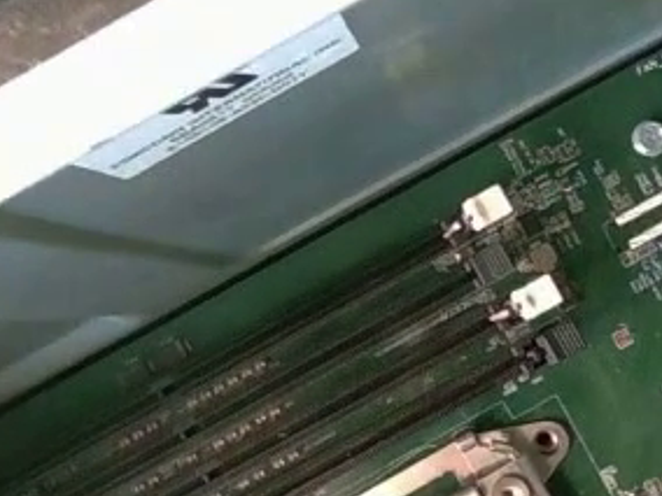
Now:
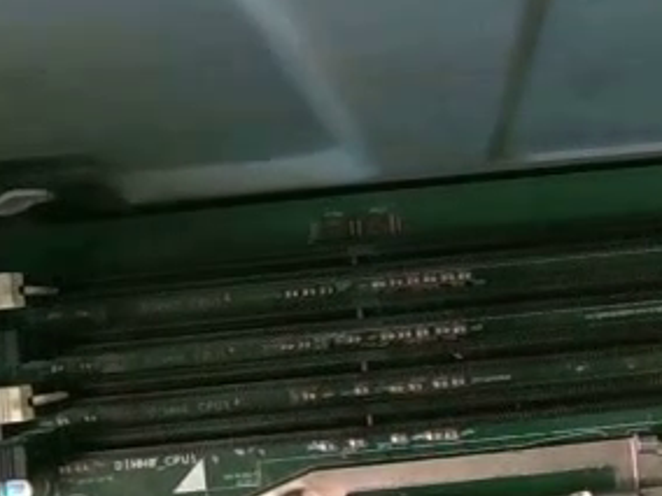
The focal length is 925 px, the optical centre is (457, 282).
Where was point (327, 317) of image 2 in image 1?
[159, 450]
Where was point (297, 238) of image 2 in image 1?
[109, 394]
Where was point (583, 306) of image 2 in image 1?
[368, 348]
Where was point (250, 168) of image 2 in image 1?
[36, 358]
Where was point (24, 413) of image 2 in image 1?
out of view
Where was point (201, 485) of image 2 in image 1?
out of view
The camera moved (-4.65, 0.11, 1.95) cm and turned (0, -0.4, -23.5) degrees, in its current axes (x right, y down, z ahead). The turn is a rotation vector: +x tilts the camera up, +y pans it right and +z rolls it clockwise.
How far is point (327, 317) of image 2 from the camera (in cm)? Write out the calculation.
In image 1: (159, 450)
Lens distortion: small
Corrected for the turn = (159, 450) rotated by (0, 0.4, 23.5) degrees = (124, 318)
Disparity in x = 124 - 327 = -203 px
Pixels from centre = 124 - 457 = -333 px
Depth = (focal length × move right - pixels from centre × move ahead) / disparity = (925 × (-4.65) - (-333) × 1.95) / (-203) = (-4301.25 - (-649.35)) / (-203) = -3651.9 / (-203) = 18.0 cm
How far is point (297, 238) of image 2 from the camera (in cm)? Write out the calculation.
In image 1: (109, 394)
Lens distortion: small
Corrected for the turn = (109, 394) rotated by (0, 0.4, 23.5) degrees = (100, 247)
Disparity in x = 100 - 297 = -197 px
Pixels from centre = 100 - 457 = -357 px
Depth = (focal length × move right - pixels from centre × move ahead) / disparity = (925 × (-4.65) - (-357) × 1.95) / (-197) = (-4301.25 - (-696.15)) / (-197) = -3605.1 / (-197) = 18.3 cm
